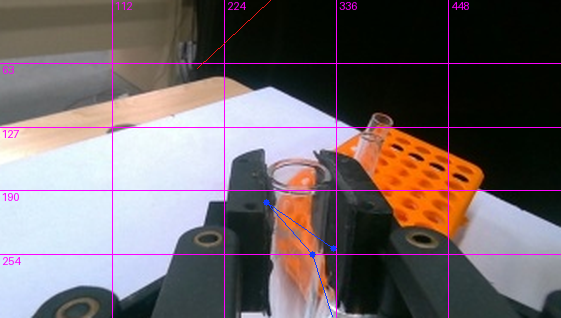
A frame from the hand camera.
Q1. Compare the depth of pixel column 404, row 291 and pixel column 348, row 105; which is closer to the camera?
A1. pixel column 404, row 291

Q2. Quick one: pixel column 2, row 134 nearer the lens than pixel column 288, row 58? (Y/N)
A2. Y

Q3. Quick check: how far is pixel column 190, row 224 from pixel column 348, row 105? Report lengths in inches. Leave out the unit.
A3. 38.2

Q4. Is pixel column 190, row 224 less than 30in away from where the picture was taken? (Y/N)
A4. Y

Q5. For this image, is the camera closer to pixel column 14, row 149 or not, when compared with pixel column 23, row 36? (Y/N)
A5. Y

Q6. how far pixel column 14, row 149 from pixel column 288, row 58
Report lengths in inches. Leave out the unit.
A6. 41.7

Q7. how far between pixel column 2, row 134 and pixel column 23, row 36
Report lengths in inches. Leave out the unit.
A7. 49.7

